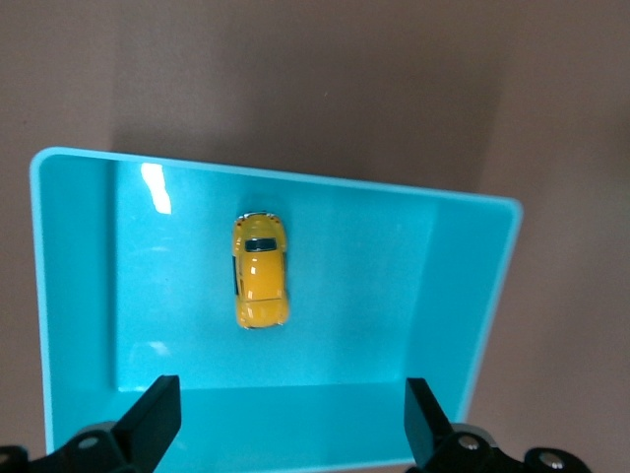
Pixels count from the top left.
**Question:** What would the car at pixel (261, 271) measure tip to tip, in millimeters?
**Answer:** Around 100 millimeters long.

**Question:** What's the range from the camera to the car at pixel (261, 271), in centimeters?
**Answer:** It's roughly 31 centimeters from the lens.

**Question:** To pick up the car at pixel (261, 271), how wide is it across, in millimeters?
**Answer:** Somewhere near 43 millimeters.

